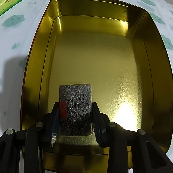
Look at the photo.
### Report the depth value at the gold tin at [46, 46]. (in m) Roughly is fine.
approx. 0.15 metres

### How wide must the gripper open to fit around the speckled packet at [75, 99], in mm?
approx. 33 millimetres

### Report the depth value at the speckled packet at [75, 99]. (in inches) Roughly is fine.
approx. 4 inches

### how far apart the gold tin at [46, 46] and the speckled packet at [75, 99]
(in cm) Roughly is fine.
approx. 9 centimetres

